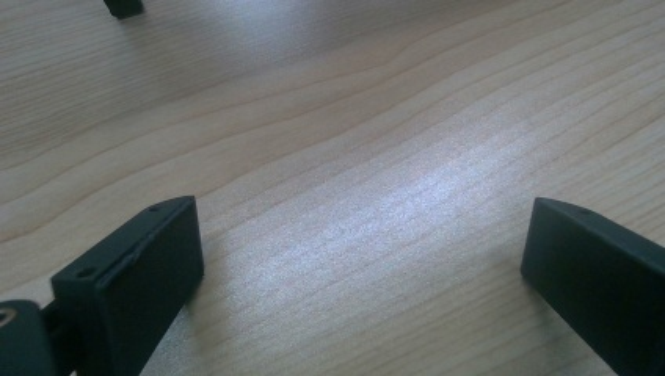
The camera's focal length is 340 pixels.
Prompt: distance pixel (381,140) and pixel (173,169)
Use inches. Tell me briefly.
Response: roughly 2.8 inches

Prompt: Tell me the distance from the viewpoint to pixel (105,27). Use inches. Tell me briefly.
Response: Pixel (105,27) sits about 5.7 inches away.

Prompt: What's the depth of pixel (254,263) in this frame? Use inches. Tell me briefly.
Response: Somewhere near 4.0 inches.

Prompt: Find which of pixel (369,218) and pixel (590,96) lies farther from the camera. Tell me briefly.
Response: That would be pixel (590,96).

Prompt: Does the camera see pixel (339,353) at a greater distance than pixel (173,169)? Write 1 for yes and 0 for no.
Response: 0

